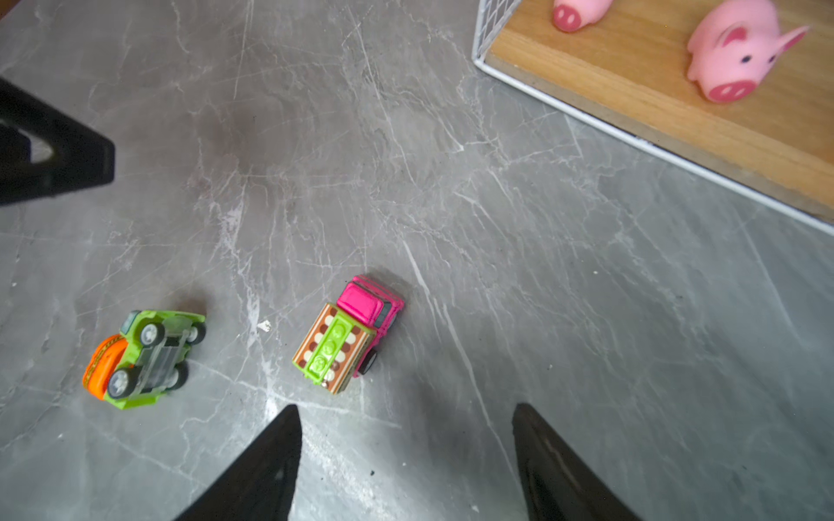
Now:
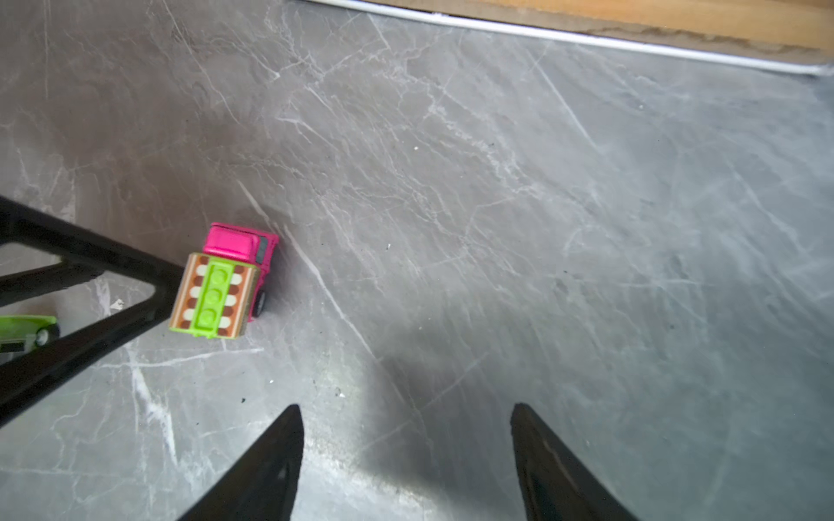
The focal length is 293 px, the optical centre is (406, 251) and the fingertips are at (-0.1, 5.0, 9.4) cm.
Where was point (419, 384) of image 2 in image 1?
out of view
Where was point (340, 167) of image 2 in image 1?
[511, 264]
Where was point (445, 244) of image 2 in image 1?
[612, 387]
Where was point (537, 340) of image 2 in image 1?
out of view
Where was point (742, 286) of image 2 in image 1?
out of view
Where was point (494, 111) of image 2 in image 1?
[687, 261]
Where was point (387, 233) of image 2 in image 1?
[550, 352]
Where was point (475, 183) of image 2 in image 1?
[654, 332]
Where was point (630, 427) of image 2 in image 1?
out of view
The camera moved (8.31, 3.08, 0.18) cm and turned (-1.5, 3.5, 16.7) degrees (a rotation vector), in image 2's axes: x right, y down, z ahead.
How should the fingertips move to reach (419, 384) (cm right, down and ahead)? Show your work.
In image 1: out of view, so can't triangulate
Depth by eye ≈ 13.4 cm
Right of the camera ≈ 0.6 cm
Down from the camera ≈ 5.7 cm
From the fingertips = (right, down, depth) - fingertips = (0.6, 5.7, 13.4) - (-0.1, 5.0, 9.4) = (0.7, 0.7, 4.0) cm
Would the fingertips close on that exact spot? no
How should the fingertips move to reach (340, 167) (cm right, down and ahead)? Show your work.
In image 1: (511, 264)
Lens distortion: small
Corrected for the turn = (511, 264) rotated by (1.5, -3.5, -16.7) degrees = (490, 229)
Shift in x = 490 - 340 = 150 px
Pixels from centre = 490 - 406 = 84 px
Depth = (focal length * move right - pixels from centre * move ahead) / shift = (293 * 8.31 - 84 * 0.18) / 150 = (2434.83 - 15.12) / 150 = 2419.71 / 150 = 16.1 cm
Right of the camera ≈ -3.6 cm
Down from the camera ≈ -4.3 cm
From the fingertips = (right, down, depth) - fingertips = (-3.6, -4.3, 16.1) - (-0.1, 5.0, 9.4) = (-3.5, -9.3, 6.7) cm
Would the fingertips close on that exact spot? no
